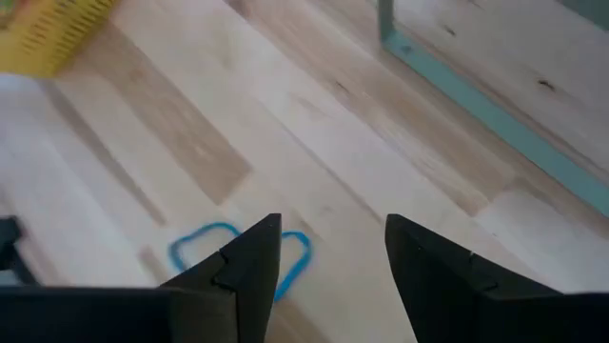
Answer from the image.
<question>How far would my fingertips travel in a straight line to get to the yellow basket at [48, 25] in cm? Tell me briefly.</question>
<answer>I estimate 33.2 centimetres.</answer>
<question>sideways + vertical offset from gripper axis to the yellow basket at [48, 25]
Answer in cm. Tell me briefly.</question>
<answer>Move the gripper 24.3 centimetres left and 8.4 centimetres up.</answer>
